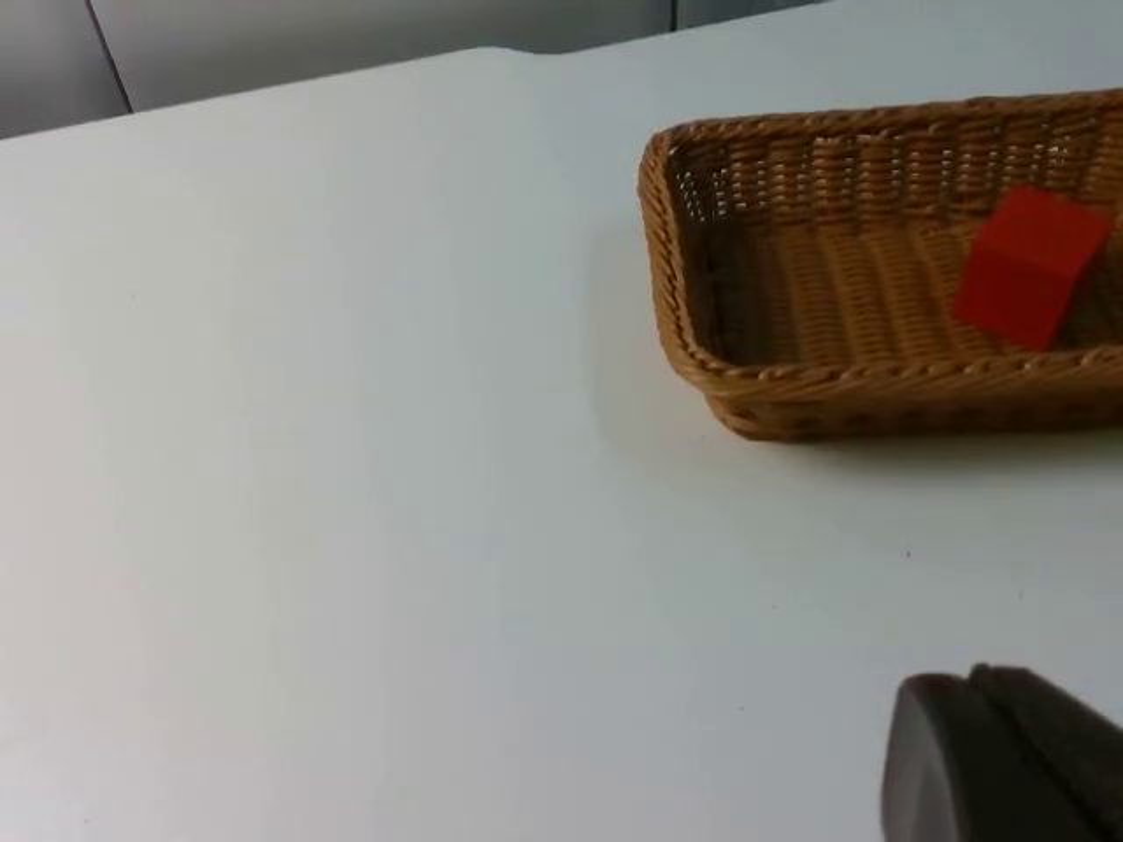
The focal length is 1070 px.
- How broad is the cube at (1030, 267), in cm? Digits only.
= 5.0
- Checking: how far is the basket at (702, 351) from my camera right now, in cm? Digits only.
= 47.5
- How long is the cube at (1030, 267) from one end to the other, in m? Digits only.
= 0.074
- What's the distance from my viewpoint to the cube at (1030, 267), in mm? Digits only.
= 512
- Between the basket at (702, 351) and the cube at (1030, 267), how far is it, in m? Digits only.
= 0.169
